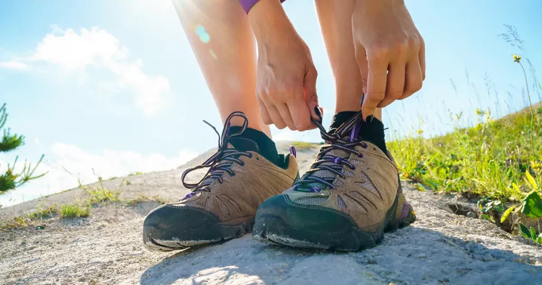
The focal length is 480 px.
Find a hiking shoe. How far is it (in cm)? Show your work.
Pixel: (339, 197)
Edge pixels: (259, 240), (396, 167)
Size in pixels = sqrt((396 - 259)**2 + (240 - 167)**2) = 155 px
Actual size ~ 20.3 cm
Depth = focal length * actual size / size in pixels = 480 * 20.3 / 155 = 62.9 cm
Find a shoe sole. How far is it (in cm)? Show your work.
Pixel: (335, 237)
Edge pixels: (255, 239), (415, 219)
Size in pixels = sqrt((415 - 255)**2 + (239 - 219)**2) = 161 px
Actual size ~ 19.7 cm
Depth = focal length * actual size / size in pixels = 480 * 19.7 / 161 = 58.7 cm
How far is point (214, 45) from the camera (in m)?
0.813
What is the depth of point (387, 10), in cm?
56.6
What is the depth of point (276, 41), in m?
0.668
